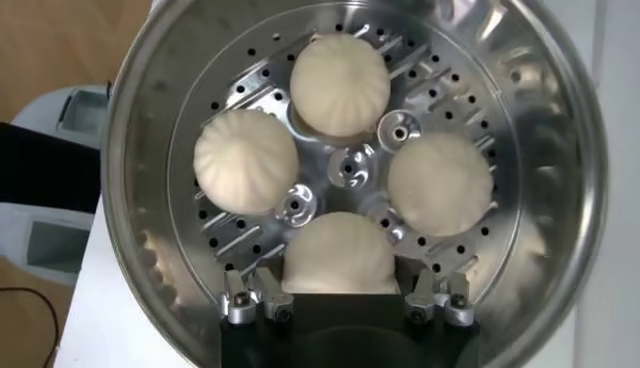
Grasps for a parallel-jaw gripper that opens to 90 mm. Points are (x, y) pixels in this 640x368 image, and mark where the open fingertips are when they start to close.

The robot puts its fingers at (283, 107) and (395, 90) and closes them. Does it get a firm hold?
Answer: Yes

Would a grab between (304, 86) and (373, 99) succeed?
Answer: No

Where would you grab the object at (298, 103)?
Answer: [[282, 81], [395, 104]]

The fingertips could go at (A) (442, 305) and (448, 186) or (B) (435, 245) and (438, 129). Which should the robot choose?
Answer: B

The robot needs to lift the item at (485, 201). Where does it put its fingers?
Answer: [[415, 130], [456, 241]]

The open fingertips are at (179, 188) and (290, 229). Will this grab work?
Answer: No

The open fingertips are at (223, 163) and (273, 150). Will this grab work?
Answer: No

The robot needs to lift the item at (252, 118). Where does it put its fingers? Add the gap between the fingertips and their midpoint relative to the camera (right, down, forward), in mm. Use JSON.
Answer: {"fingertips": [[204, 206], [293, 123]], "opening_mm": 90, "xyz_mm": [-55, -17, 246]}

